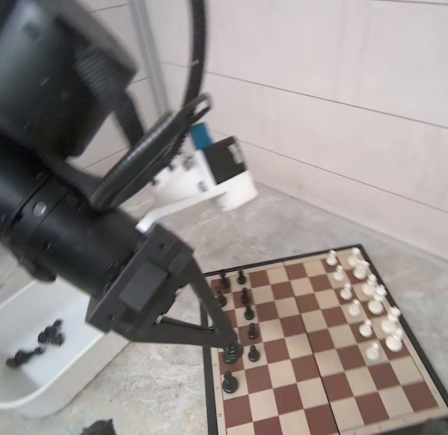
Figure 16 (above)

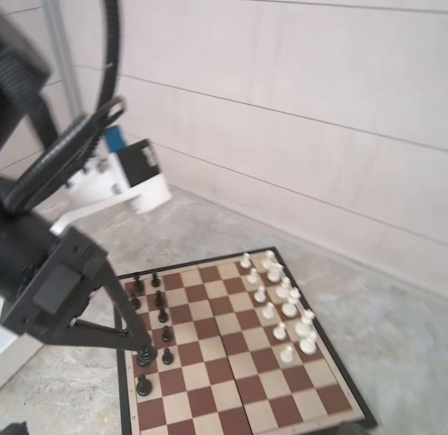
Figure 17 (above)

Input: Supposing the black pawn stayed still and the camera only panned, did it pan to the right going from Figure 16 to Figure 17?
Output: yes
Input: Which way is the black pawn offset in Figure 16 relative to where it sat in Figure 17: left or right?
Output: right
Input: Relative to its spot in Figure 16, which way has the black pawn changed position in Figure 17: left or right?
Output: left
